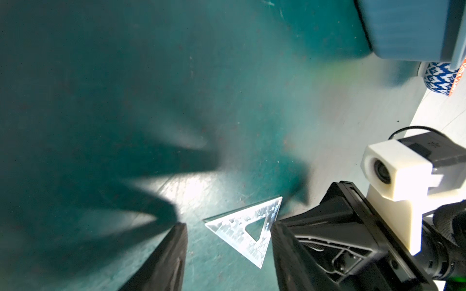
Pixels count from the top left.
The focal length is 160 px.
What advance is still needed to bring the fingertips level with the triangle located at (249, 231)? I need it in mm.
37
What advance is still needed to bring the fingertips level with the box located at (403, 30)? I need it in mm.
94
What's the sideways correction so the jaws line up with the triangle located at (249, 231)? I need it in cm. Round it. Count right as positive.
+2
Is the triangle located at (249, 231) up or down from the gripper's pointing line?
down
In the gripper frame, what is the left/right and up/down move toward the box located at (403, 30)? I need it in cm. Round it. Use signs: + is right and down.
(+14, -10)
